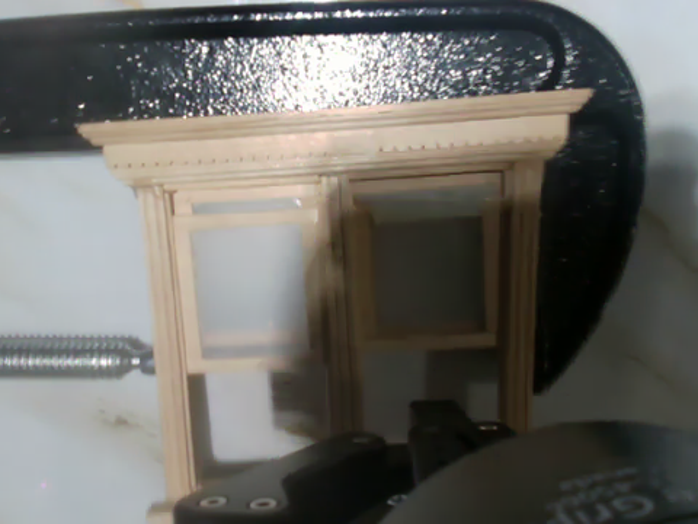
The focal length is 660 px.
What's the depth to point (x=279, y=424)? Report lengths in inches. Close to 10.6 in.
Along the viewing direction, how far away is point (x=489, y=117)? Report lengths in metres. The camera is 0.207 m from point (x=489, y=117).
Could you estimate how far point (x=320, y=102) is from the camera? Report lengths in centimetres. Somewhere near 22.5 cm.
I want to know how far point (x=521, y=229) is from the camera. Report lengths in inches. It's 8.8 in away.
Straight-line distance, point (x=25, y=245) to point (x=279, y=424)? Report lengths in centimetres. That's roughly 12.3 cm.
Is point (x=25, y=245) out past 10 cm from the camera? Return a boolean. true
